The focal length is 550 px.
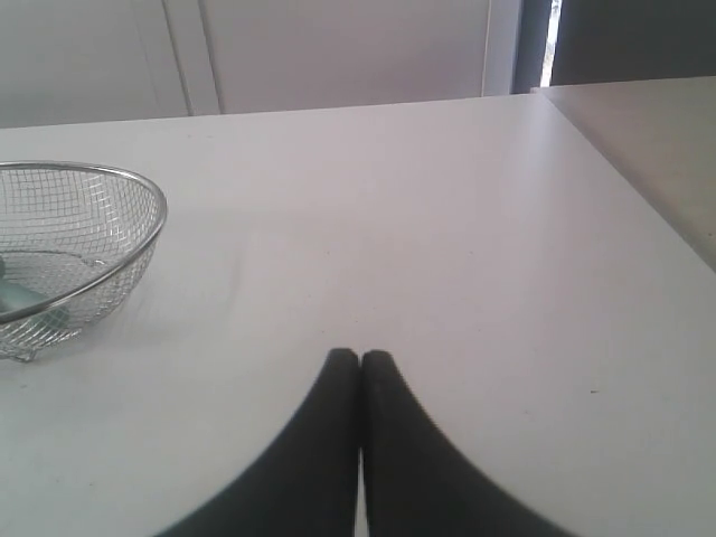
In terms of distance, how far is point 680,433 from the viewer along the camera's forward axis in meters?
0.288

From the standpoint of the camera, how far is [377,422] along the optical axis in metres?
0.087

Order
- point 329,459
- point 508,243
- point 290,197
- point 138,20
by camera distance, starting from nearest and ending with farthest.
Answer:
point 329,459, point 508,243, point 290,197, point 138,20

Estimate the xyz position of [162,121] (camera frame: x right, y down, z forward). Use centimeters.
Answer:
(-24.6, -15.8, 70.4)

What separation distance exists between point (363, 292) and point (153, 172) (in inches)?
11.98

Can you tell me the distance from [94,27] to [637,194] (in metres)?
0.957

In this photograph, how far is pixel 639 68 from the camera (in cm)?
99.1

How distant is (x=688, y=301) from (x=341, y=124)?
0.418 m

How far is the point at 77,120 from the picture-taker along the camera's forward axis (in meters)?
1.107

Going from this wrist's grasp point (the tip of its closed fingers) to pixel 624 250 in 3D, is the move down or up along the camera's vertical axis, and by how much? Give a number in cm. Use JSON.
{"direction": "up", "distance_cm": 3.0}

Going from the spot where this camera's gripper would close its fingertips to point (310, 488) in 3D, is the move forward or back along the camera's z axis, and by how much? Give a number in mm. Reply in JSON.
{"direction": "back", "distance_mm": 51}

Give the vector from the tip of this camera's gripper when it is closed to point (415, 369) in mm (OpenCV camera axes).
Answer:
(34, 41, 213)

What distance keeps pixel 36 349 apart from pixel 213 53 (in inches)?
32.48

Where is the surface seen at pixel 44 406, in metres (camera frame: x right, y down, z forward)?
(-0.184, 0.095, 0.329)

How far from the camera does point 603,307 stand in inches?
14.56

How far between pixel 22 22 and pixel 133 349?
0.906 m

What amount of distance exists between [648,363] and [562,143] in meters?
0.309

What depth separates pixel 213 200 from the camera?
1.718ft

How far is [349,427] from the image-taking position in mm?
89

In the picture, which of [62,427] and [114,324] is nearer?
[62,427]

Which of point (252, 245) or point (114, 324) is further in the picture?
point (252, 245)

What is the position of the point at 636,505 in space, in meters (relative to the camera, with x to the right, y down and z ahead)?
(0.129, 0.120, 0.258)

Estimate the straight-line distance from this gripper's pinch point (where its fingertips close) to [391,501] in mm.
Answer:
54

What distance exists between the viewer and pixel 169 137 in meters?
0.661

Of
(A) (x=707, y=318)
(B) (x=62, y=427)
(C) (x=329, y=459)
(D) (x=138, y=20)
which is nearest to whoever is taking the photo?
(C) (x=329, y=459)

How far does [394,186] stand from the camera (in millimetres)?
525

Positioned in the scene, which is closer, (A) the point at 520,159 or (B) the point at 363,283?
(B) the point at 363,283
